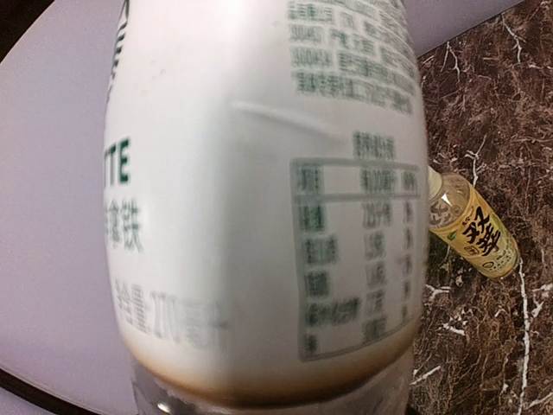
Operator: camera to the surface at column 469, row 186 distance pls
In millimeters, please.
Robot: 232 millimeters.
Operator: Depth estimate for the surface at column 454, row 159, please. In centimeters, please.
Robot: 45.3 centimeters.
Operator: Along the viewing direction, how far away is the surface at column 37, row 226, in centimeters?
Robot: 47.6 centimeters.
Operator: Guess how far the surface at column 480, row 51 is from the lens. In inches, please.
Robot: 18.4 inches.
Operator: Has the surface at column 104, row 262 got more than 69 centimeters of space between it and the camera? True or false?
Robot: False.
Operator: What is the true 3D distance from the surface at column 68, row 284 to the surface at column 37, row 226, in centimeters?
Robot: 13.5 centimeters.
